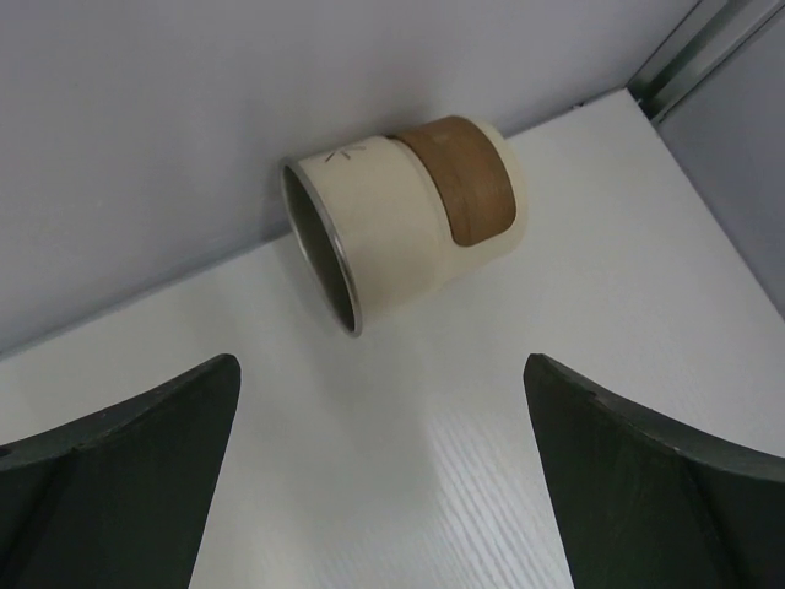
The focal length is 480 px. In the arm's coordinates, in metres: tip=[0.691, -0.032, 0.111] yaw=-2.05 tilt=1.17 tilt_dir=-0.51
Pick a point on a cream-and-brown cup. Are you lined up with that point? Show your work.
Cream-and-brown cup: at (399, 214)
Going straight down, the gripper lands at: (367, 389)
Error right in the image ≈ 0.007 m
Error up in the image ≈ 0.058 m
Image right, in the arm's axes = (cos(yaw), sin(yaw)) = (cos(-2.05), sin(-2.05)) = (-0.461, -0.887)
Image up, in the arm's axes = (-sin(yaw), cos(yaw)) = (0.887, -0.461)
Move = error right × image right + error up × image up = 0.007 × (-0.461, -0.887) + 0.058 × (0.887, -0.461) = (0.048, -0.033) m
New position = tip + move = (0.691, -0.032) + (0.048, -0.033) = (0.739, -0.065) m
Distance to move = √(0.048² + (-0.033)²) = 0.058 m
Lined up (within 0.02 m)? 0.058 ≥ 0.02, so no
